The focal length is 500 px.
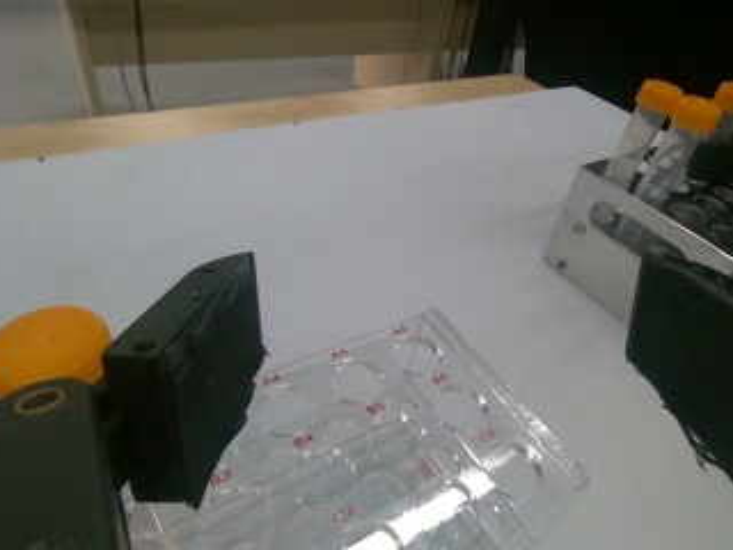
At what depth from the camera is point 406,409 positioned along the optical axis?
156 millimetres

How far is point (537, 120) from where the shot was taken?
53.2cm

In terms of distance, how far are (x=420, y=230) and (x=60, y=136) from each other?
319mm

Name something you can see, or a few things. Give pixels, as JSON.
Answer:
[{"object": "clear plastic rack", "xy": [390, 422]}]

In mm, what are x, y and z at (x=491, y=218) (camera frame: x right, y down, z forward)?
(95, -43, 373)

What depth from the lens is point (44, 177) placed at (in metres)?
0.350

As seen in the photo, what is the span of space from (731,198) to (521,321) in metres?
0.143

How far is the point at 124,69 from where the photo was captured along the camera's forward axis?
141.6cm

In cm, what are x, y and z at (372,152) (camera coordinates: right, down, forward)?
(0.6, -10.6, 43.2)

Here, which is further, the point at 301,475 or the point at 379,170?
the point at 379,170

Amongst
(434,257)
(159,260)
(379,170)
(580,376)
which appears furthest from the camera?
(379,170)

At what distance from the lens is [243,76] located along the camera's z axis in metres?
2.264

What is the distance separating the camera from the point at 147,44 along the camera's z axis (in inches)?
54.62

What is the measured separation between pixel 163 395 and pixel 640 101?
28.5 centimetres

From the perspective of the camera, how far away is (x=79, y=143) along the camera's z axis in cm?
42.8

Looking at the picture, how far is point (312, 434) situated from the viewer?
146mm

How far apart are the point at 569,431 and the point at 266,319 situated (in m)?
0.165

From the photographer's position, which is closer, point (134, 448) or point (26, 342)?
point (134, 448)
